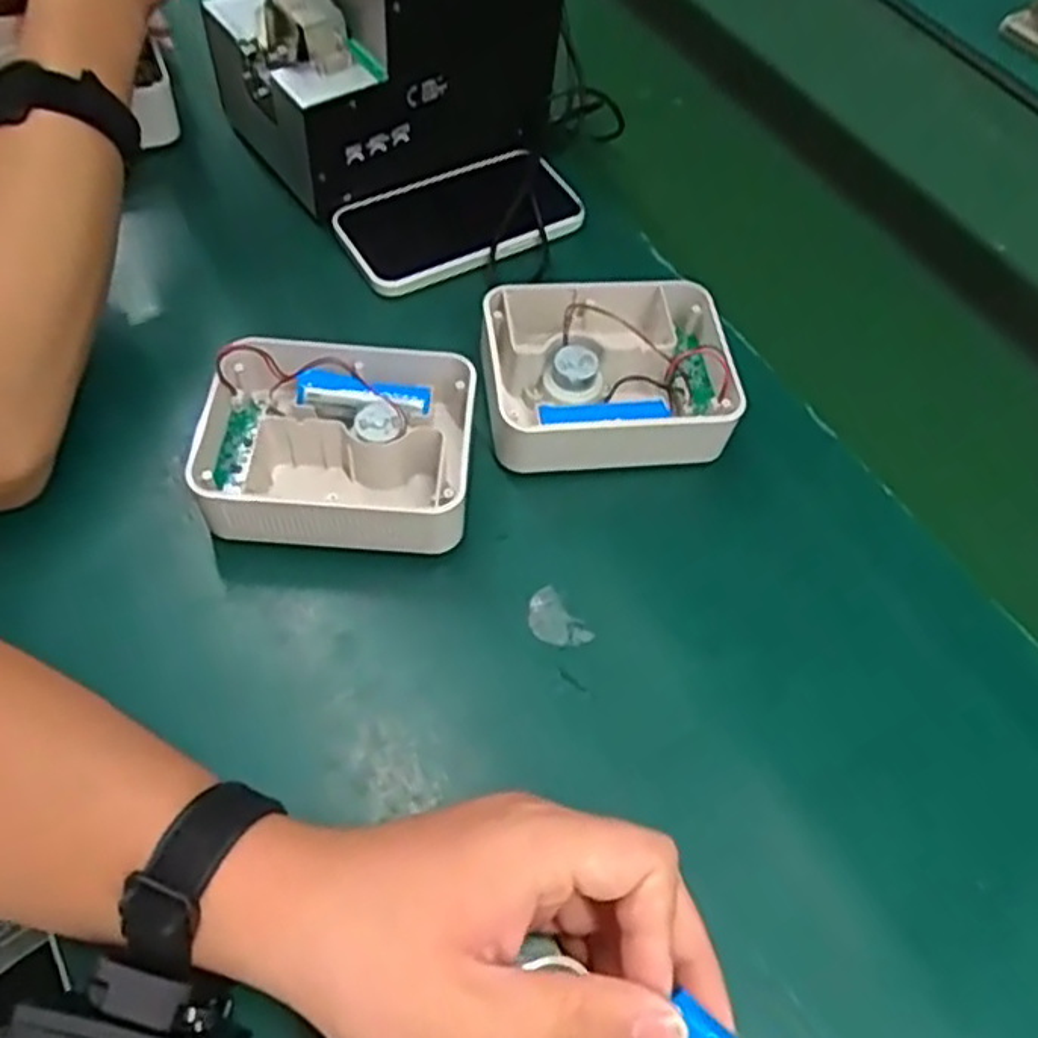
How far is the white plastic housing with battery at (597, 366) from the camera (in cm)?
47.1
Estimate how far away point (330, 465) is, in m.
0.413
